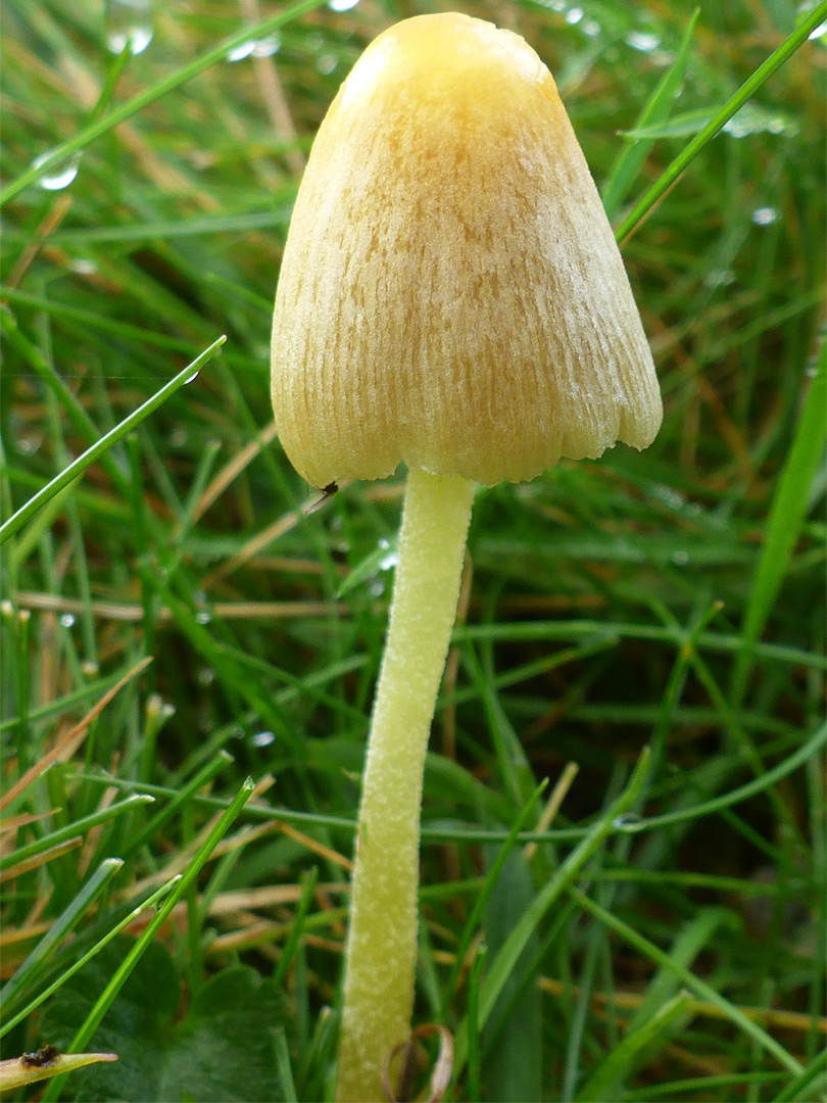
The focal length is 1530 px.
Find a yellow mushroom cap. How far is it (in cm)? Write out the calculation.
Pixel: (454, 275)
Edge pixels: (435, 16), (468, 477)
Span in pixels = √((468 - 435)² + (477 - 16)²) = 462 px
Actual span ≈ 2.5 cm
Distance from the camera = focal length · actual span / span in pixels = 1530 · 2.5 / 462 = 8.3 cm
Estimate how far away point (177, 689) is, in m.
0.127
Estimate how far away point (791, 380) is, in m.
0.145
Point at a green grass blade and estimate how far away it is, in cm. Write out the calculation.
Pixel: (545, 905)
Edge pixels: (454, 1072), (648, 755)
Span in pixels = √((648 - 454)² + (1072 - 755)²) = 372 px
Actual span ≈ 2.4 cm
Distance from the camera = focal length · actual span / span in pixels = 1530 · 2.4 / 372 = 9.9 cm
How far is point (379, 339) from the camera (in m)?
0.081
